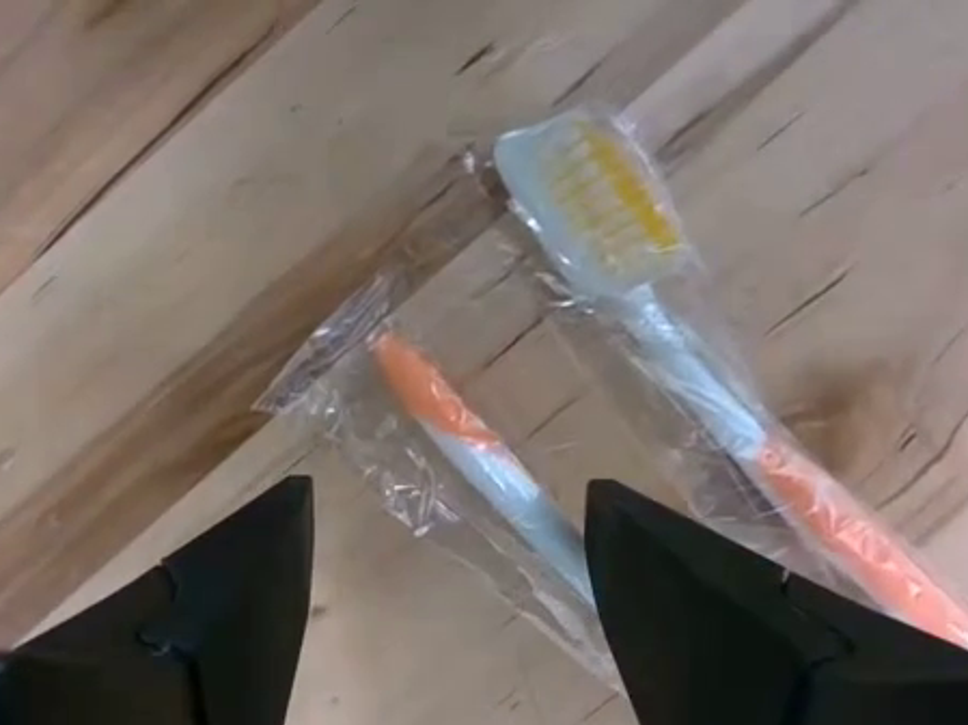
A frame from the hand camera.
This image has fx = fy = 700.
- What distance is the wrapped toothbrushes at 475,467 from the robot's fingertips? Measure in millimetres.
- 17 mm
